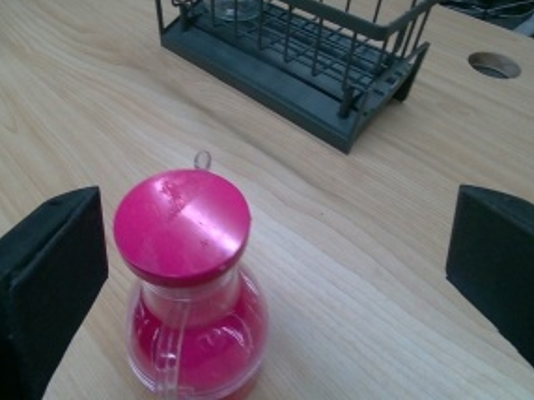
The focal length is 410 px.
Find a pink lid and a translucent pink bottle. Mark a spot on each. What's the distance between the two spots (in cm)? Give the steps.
Pink lid: at (183, 215), depth ≈ 12.7 cm
Translucent pink bottle: at (196, 309), depth ≈ 13.5 cm
Gap across the image ≈ 3.2 cm
Depth gap = 13.5 − 12.7 = 0.8 cm
Total distance = √(gap across the image² + depth gap²) = √(3.2² + 0.8²) = 3.3 cm
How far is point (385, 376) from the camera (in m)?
0.206
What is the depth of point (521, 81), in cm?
38.6
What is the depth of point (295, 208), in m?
0.278
